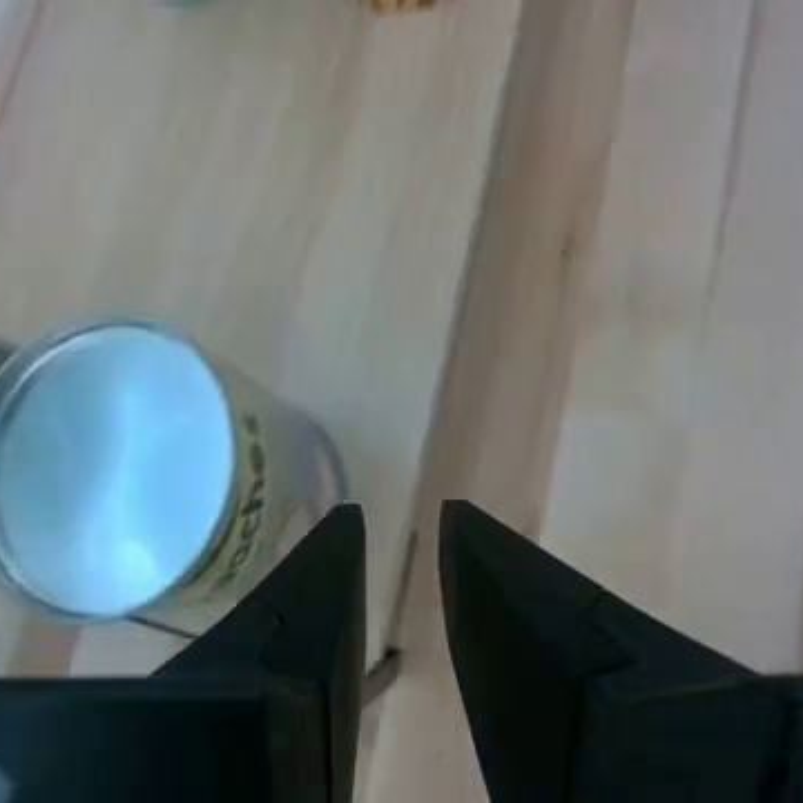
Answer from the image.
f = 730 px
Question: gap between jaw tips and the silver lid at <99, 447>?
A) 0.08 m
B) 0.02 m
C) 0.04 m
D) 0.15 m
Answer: A)

